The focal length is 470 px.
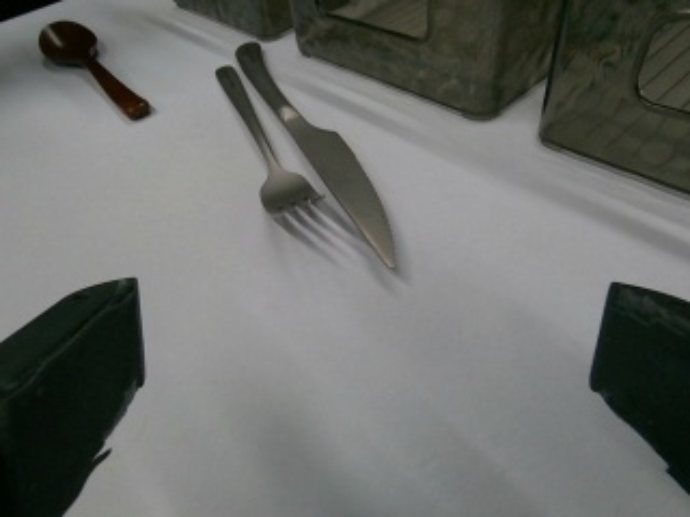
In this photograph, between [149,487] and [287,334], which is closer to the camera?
[149,487]

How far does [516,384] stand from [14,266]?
21.4cm

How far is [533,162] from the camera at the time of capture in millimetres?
201

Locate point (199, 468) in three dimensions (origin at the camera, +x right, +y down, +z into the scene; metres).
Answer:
(-0.042, 0.061, 0.133)

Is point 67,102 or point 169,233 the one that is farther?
point 67,102

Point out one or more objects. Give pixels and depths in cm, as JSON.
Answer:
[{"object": "fork", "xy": [266, 151], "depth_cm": 23.2}]

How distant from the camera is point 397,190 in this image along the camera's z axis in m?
0.202

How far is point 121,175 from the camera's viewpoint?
24.1cm

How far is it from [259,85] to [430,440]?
0.743 feet

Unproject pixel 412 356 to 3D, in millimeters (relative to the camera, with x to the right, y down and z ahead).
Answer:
(21, 31, 148)

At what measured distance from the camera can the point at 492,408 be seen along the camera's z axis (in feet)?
0.439

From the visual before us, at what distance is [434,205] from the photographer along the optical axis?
19.3 centimetres

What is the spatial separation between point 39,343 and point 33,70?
403mm

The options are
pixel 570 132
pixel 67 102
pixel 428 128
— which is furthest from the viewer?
pixel 67 102

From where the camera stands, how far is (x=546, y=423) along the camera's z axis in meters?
0.129

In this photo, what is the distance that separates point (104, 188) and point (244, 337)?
0.132 metres

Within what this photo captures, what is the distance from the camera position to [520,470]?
0.400 feet

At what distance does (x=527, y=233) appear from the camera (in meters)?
0.176
